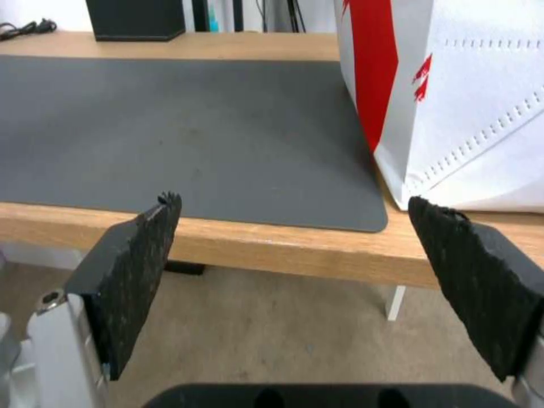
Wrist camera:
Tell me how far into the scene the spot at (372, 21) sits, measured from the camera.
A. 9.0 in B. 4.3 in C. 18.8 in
A
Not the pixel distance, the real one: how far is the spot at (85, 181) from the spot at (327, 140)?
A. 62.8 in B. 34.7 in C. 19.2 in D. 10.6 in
D
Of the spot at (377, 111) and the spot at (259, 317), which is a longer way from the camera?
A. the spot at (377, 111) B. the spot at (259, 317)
B
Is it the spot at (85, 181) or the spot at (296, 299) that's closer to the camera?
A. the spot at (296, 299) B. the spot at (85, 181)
B
